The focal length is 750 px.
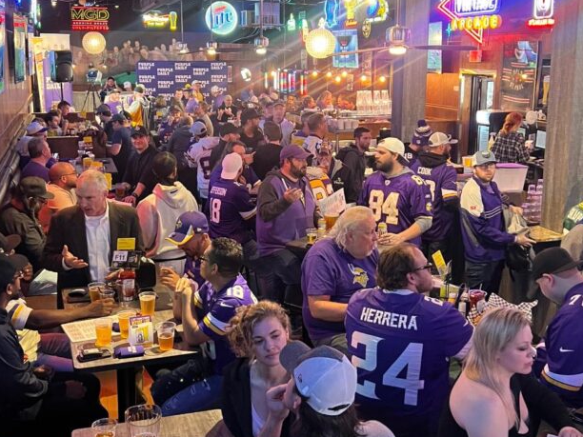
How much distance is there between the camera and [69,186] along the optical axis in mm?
7429

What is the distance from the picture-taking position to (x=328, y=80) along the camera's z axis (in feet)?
84.2

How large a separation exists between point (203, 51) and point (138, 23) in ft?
11.0

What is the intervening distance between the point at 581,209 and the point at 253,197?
344 cm

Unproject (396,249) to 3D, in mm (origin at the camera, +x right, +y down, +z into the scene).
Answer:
(527, 157, 3764)

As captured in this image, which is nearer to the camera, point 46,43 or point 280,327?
point 280,327

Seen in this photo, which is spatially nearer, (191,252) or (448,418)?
(448,418)

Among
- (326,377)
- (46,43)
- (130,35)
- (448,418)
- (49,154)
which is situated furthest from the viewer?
(130,35)

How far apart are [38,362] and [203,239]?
1.32 metres

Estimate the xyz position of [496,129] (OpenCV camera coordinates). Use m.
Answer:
(4.16, -1.80, 15.28)

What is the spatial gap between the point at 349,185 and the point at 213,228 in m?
2.27

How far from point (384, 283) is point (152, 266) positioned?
2.25 m

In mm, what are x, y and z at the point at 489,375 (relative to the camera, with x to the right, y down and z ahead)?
(782, 622, 2979)

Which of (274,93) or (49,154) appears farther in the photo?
(274,93)

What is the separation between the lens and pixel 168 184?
6.63 m

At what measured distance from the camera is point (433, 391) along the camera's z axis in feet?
12.0

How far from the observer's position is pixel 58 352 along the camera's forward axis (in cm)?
518

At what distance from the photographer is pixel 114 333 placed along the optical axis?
15.0ft

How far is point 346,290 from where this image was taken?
468 cm

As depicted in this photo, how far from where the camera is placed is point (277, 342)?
3.25m

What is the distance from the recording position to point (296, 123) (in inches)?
601

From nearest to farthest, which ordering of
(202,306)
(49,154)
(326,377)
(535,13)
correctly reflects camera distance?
(326,377) < (202,306) < (49,154) < (535,13)

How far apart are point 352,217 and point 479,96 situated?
13.7 metres
